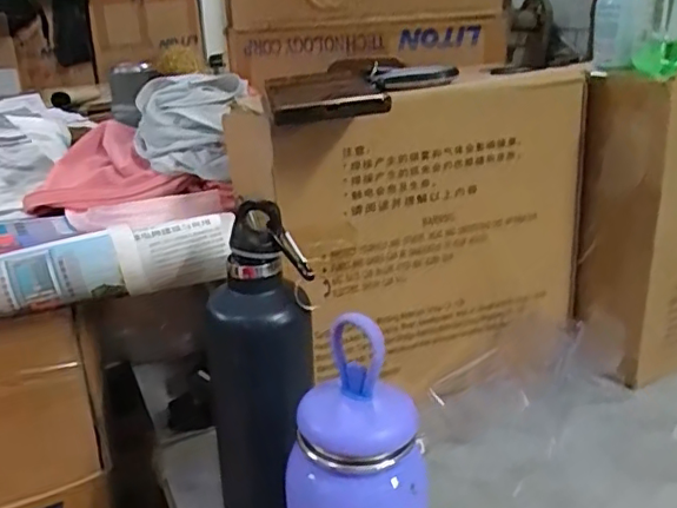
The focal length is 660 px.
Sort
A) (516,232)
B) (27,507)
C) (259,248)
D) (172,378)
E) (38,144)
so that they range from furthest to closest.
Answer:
(38,144), (172,378), (516,232), (27,507), (259,248)

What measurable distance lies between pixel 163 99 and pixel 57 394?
290 mm

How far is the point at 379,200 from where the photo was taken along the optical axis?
524mm

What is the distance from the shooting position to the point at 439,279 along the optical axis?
1.885 ft

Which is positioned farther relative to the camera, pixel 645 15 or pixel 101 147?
pixel 101 147

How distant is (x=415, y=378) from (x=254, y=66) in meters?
0.407

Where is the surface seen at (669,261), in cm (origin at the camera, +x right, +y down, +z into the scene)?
(27.8, 0.5, 58.5)

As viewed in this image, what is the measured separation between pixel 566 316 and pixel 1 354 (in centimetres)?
49.3

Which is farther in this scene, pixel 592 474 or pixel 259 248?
pixel 592 474

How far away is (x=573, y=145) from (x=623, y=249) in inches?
4.00

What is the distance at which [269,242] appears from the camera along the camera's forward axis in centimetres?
41.2

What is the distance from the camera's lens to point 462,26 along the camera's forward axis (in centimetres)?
73.9

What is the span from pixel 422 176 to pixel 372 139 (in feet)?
0.183

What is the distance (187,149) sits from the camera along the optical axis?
2.026 ft

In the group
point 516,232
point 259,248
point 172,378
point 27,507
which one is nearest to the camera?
point 259,248

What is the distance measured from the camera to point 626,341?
606mm

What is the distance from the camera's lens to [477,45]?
748mm

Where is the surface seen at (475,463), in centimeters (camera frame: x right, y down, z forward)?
(10.6, 16.4, 53.6)

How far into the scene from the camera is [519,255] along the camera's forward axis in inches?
23.57

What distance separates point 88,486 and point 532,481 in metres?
0.353

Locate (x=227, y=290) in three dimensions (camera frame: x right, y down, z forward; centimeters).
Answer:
(-7.2, 2.4, 42.8)

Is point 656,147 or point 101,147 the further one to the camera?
point 101,147

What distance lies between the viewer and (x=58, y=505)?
52.8 centimetres
